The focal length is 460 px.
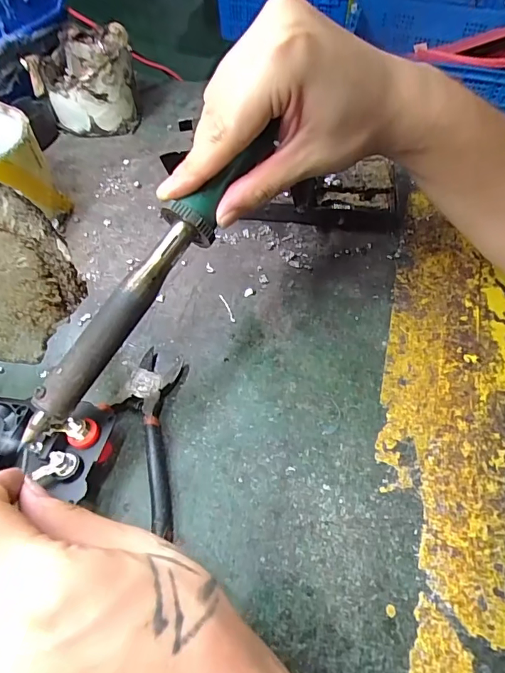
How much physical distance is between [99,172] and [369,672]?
0.393 metres

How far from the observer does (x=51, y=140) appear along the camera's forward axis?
423 mm

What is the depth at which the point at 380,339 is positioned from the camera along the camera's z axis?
0.305m

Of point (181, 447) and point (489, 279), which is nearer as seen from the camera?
point (181, 447)

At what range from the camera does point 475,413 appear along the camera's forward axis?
0.902 feet

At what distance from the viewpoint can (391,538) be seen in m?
0.237

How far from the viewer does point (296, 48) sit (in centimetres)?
19.6

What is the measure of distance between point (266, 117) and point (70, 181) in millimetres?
235

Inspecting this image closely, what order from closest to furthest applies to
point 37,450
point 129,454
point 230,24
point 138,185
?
point 37,450 → point 129,454 → point 138,185 → point 230,24

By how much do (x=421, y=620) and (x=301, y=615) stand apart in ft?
0.187

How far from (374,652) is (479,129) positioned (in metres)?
0.270

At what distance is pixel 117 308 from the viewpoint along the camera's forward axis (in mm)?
233

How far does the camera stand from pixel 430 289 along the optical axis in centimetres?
32.7

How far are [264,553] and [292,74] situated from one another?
9.00 inches

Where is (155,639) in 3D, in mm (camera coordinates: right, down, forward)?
(-30, 93, 140)

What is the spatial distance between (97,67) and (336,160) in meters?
0.258

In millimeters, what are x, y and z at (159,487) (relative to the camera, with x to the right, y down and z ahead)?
(-49, 80, 241)

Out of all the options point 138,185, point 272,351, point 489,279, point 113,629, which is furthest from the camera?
point 138,185

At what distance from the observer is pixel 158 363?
296 mm

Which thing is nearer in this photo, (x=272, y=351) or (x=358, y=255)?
(x=272, y=351)

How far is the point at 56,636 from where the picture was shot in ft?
0.421

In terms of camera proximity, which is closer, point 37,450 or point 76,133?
point 37,450

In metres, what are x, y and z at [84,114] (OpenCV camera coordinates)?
(-0.149, -0.196, 0.405)
